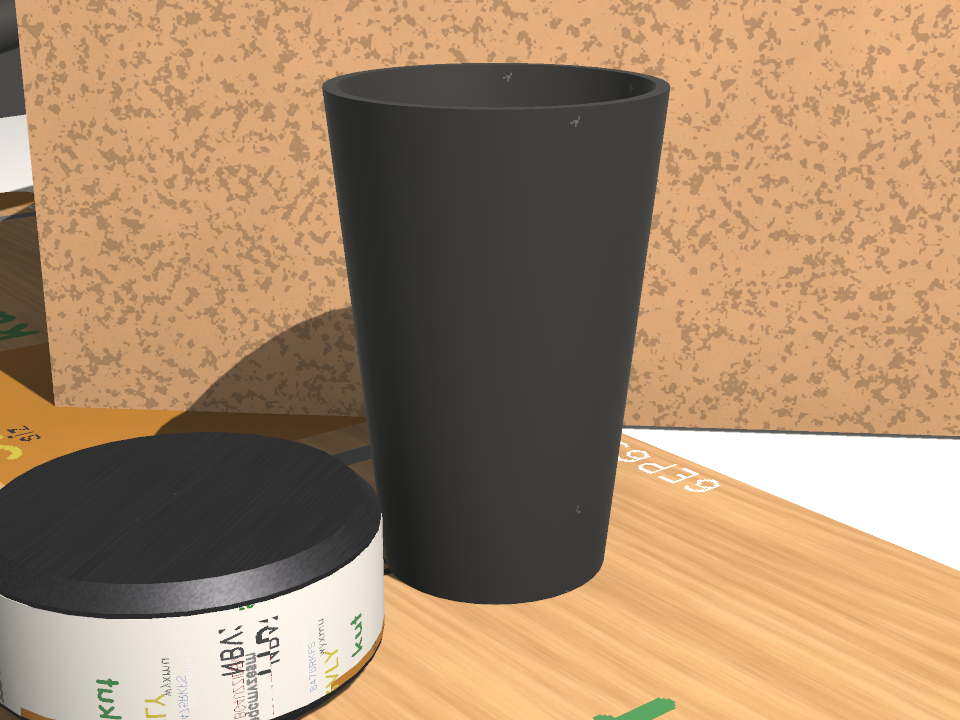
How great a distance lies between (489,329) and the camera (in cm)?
30.3

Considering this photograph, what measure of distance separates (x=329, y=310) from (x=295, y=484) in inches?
5.33

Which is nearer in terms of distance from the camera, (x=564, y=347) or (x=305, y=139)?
(x=564, y=347)

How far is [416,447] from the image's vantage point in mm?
321

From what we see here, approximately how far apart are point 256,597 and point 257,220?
0.18 metres

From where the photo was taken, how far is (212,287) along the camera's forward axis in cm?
43.8

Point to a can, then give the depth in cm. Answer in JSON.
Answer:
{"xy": [187, 580], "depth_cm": 26.6}

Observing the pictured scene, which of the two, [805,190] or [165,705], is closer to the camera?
[165,705]

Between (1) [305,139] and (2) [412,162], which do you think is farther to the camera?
(1) [305,139]

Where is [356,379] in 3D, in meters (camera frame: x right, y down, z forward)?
(-0.038, 0.006, 0.443)

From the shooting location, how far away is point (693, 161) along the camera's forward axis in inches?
16.25

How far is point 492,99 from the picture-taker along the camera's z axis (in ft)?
1.17

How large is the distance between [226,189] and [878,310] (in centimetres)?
19.4

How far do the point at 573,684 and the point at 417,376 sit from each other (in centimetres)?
7.3

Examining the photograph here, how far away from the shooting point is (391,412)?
322 mm

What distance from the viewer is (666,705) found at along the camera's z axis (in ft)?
0.95

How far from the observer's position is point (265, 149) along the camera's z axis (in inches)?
16.66

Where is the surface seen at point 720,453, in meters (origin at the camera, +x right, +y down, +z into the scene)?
(0.070, 0.027, 0.422)
